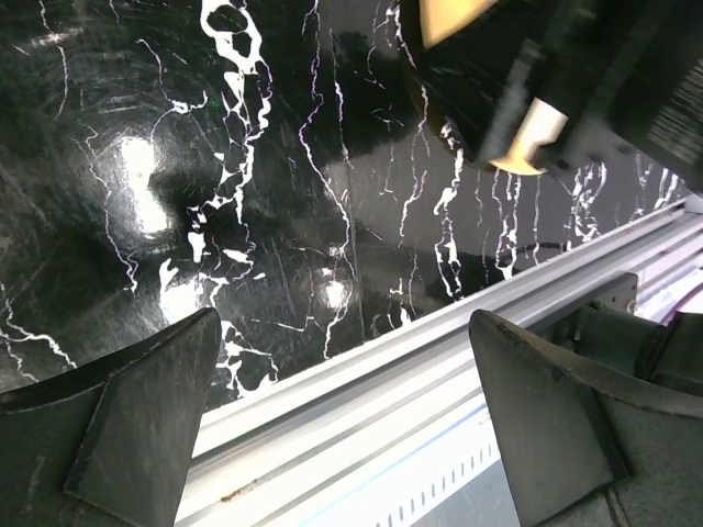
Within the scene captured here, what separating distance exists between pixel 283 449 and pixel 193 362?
0.154 m

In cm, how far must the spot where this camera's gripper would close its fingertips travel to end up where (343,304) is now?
10.4

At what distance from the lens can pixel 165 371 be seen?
105mm

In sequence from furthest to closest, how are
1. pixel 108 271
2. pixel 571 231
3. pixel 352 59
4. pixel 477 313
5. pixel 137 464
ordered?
pixel 571 231 > pixel 352 59 > pixel 108 271 > pixel 477 313 > pixel 137 464

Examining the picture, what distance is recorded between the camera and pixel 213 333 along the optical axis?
0.471ft

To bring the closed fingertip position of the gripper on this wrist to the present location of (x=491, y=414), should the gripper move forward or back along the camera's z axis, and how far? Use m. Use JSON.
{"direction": "back", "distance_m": 0.021}

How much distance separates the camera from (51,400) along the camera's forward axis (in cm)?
7.2

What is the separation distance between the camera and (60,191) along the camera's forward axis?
0.165 meters

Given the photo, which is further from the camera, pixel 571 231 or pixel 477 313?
pixel 571 231

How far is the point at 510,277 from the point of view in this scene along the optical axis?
0.340m

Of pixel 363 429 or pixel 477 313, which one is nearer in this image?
pixel 477 313

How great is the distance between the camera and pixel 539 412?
3.80 inches

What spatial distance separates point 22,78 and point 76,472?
0.148m

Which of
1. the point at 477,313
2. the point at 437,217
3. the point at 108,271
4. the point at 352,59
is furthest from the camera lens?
the point at 437,217

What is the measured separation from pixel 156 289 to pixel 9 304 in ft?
0.174

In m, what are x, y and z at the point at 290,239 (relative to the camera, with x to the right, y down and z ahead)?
(-0.033, -0.014, 0.225)

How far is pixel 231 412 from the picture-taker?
233mm

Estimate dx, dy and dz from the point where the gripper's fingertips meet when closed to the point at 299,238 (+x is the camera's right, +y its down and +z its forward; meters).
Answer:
(-0.027, -0.035, 0.078)

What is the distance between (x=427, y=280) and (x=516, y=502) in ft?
0.608

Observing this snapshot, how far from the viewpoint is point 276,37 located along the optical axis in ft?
0.647

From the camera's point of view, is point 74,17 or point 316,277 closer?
point 74,17

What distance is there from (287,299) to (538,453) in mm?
158

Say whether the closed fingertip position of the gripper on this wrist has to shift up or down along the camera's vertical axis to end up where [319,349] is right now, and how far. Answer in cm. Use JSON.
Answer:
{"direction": "down", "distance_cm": 2.9}

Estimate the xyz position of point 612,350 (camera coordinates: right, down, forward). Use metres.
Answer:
(0.222, 0.071, 0.363)

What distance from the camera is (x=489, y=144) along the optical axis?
171 mm

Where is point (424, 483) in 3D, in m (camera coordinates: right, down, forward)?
(0.056, 0.169, 0.332)

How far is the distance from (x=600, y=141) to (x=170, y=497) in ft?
0.604
